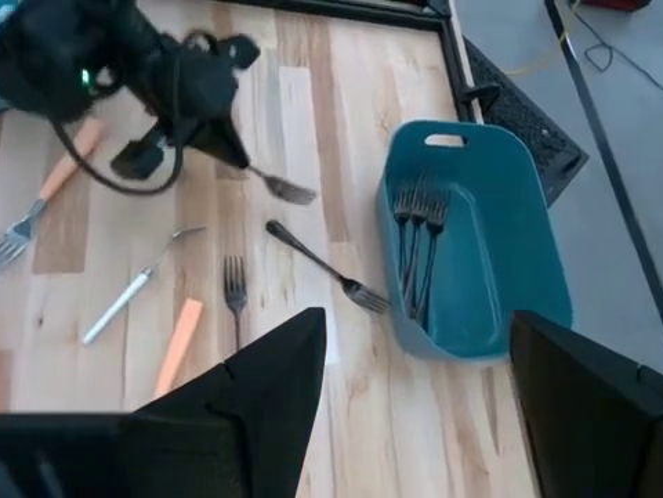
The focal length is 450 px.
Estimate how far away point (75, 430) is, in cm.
3.5
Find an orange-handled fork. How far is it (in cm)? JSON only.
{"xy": [7, 248], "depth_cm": 44.8}
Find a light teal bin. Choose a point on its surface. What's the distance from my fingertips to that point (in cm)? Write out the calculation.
Where the fingertips would meet: at (421, 328), depth ≈ 10.9 cm
Light teal bin: at (499, 275), depth ≈ 59.0 cm
Ahead = object depth - fingertip depth = 59.0 - 10.9 = 48.1 cm
Right of the fingertips ≈ 14.9 cm
Down from the fingertips ≈ 1.3 cm
Distance = √(ahead² + right² + down²) = √(48.1² + 14.9² + 1.3²) = 50.4 cm
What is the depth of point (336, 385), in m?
0.50
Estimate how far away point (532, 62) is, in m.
2.10
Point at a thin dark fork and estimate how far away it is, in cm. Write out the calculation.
Pixel: (235, 264)
Opposite edges: (235, 256), (235, 338)
Apparent size = 338 - 256 = 82 px
True size ≈ 9.3 cm
Distance from the camera = focal length × true size / apparent size = 450 × 9.3 / 82 = 51.0 cm
